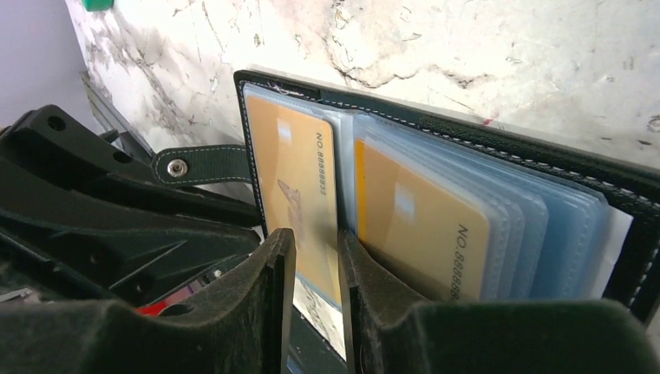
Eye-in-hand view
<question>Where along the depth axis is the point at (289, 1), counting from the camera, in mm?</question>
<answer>132 mm</answer>
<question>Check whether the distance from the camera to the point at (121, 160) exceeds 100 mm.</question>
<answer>yes</answer>
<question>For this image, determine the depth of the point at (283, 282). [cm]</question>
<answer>11.3 cm</answer>
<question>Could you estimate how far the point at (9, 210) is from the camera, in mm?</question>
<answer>152 mm</answer>
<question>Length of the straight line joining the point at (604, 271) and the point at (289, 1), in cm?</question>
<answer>12.2 cm</answer>
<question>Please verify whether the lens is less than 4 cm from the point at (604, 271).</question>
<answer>no</answer>
